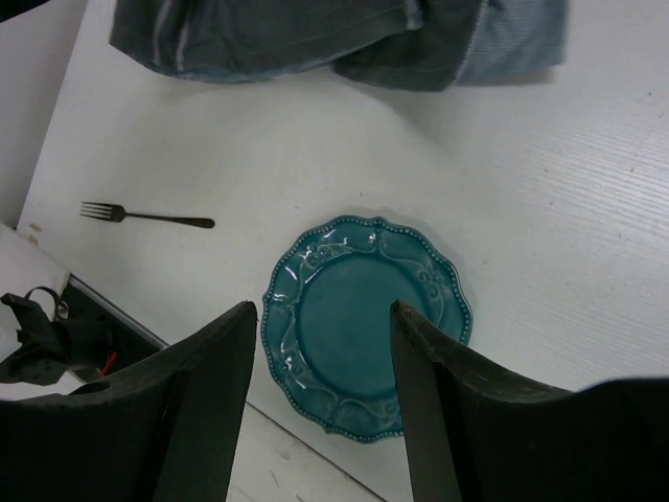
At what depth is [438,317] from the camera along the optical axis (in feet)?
1.18

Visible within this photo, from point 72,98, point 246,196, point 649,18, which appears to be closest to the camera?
point 649,18

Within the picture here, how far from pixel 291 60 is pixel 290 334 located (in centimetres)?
27.0

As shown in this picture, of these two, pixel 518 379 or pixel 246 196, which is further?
pixel 246 196

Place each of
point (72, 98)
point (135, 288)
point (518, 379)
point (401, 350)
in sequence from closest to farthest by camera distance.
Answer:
point (518, 379)
point (401, 350)
point (135, 288)
point (72, 98)

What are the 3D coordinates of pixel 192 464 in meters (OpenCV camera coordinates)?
(-0.030, 0.043, 0.084)

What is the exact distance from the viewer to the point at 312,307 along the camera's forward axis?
0.41 meters

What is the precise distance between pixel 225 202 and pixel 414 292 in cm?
24.3

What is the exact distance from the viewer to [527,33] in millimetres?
336

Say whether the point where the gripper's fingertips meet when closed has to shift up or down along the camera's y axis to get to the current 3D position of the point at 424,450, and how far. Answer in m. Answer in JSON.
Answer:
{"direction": "down", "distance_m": 0.024}

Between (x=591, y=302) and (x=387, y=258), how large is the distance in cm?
16.8

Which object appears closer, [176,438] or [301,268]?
[176,438]

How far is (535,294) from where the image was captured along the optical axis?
338 millimetres

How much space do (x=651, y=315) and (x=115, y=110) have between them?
64.5 cm

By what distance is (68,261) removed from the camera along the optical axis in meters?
0.59

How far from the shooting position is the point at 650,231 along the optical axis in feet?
1.00

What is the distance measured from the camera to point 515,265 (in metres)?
0.34

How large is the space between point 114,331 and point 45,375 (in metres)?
0.10

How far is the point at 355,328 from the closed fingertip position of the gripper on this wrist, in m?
0.25

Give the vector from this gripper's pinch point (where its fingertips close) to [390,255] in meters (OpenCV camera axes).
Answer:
(0.055, -0.018, 0.230)

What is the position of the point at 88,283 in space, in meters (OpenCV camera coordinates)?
(-0.344, 0.041, 0.568)

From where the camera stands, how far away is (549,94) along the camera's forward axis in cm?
33.8

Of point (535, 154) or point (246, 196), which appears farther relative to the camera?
point (246, 196)

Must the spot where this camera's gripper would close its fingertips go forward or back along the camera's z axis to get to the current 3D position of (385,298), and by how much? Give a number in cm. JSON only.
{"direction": "forward", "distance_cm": 23.6}

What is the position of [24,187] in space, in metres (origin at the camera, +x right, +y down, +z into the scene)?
(-0.505, -0.107, 0.661)

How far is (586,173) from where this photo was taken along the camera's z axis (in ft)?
1.06

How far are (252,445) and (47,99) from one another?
605 mm
